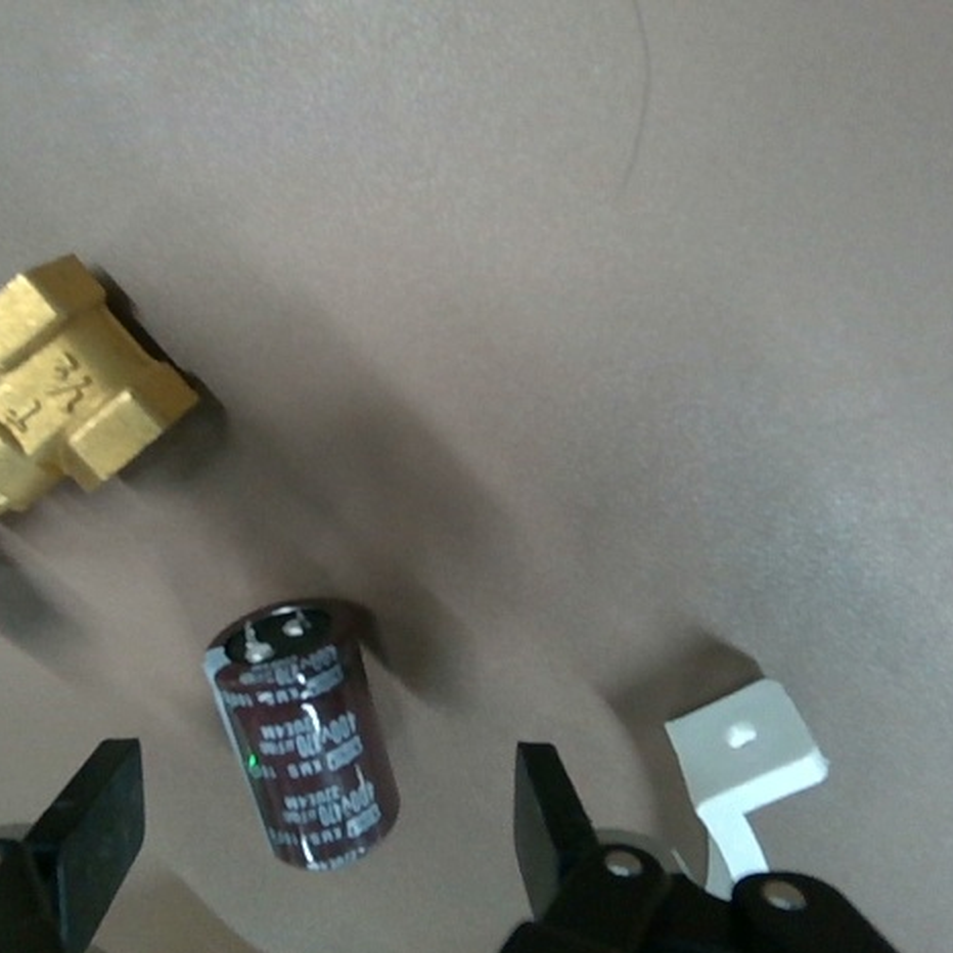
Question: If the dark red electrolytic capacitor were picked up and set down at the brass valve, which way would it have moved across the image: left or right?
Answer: Left.

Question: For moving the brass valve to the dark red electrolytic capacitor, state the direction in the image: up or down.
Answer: Down.

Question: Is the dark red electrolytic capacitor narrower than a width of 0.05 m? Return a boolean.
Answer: True

